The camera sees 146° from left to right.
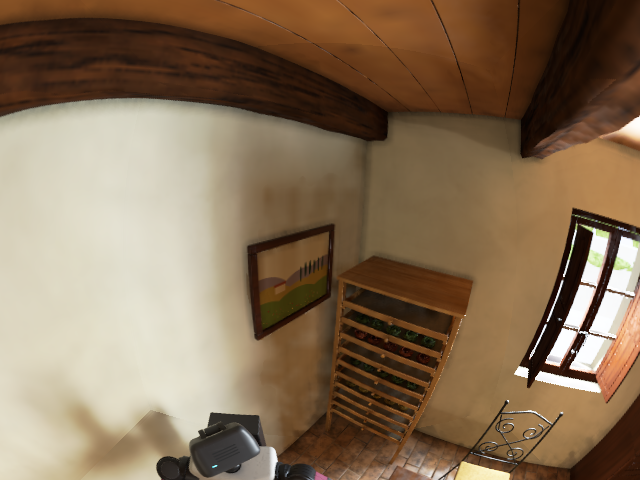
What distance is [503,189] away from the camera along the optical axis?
1076mm

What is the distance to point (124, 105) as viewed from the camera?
0.46m

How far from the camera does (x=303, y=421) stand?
1639 mm

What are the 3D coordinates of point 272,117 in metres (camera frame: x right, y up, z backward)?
(-0.187, 0.482, -0.896)

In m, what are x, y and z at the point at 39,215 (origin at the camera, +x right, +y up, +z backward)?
(-0.697, 0.061, -0.337)

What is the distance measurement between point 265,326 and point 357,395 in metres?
0.86

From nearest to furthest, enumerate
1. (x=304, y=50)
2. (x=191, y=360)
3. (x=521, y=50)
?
(x=521, y=50) → (x=304, y=50) → (x=191, y=360)

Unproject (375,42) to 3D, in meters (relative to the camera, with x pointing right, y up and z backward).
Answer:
(0.159, 0.566, -0.551)

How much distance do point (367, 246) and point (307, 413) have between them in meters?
1.40

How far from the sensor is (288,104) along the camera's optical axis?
2.500ft

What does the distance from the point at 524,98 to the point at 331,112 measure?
32.62 inches

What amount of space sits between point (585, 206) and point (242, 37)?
168.0 centimetres

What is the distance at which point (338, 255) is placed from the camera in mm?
1506

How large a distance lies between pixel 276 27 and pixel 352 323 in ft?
4.44

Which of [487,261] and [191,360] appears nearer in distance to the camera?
[191,360]

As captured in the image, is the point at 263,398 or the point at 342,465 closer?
the point at 263,398

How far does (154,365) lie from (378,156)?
158.7 cm

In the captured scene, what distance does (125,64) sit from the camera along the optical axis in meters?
0.34

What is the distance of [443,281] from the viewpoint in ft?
4.15

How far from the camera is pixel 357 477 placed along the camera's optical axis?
127.7 cm

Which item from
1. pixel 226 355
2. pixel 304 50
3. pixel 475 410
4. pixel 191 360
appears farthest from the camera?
pixel 475 410

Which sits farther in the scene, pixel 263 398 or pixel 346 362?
pixel 346 362

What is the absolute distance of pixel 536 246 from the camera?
1.00m
